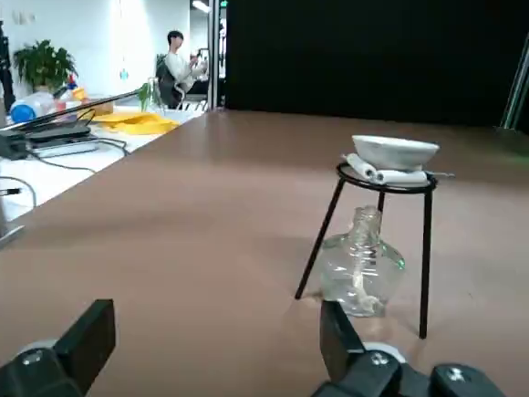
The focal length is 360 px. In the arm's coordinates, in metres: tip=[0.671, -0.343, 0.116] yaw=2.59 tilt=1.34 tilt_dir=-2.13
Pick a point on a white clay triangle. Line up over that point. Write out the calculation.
White clay triangle: at (374, 172)
Spot straight below the gripper: below the picture
Offset right in the picture: about 0.108 m
Offset up in the picture: about 0.131 m
Picture right, in the arm's axes = (cos(yaw), sin(yaw)) = (cos(2.59), sin(2.59)) = (-0.852, 0.524)
Picture up, in the arm's axes = (-sin(yaw), cos(yaw)) = (-0.524, -0.852)
Move = offset right * picture right + offset up * picture up = 0.108 * (-0.852, 0.524) + 0.131 * (-0.524, -0.852) = (-0.161, -0.055) m
New position = tip + move = (0.671, -0.343) + (-0.161, -0.055) = (0.510, -0.398) m
Length of the move = sqrt((-0.161)^2 + (-0.055)^2) = 0.170 m
Lined up to begin with (within 0.02 m)? 0.170 >= 0.02, so no
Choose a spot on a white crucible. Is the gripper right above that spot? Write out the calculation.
White crucible: at (395, 151)
Spot straight below the gripper: below the picture
Offset right in the picture: about 0.121 m
Offset up in the picture: about 0.131 m
Picture right, in the arm's axes = (cos(yaw), sin(yaw)) = (cos(2.59), sin(2.59)) = (-0.852, 0.524)
Picture up, in the arm's axes = (-sin(yaw), cos(yaw)) = (-0.524, -0.852)
Move = offset right * picture right + offset up * picture up = 0.121 * (-0.852, 0.524) + 0.131 * (-0.524, -0.852) = (-0.172, -0.048) m
New position = tip + move = (0.671, -0.343) + (-0.172, -0.048) = (0.499, -0.391) m
Length of the move = sqrt((-0.172)^2 + (-0.048)^2) = 0.179 m
Lined up (within 0.02 m)? 0.179 >= 0.02, so no
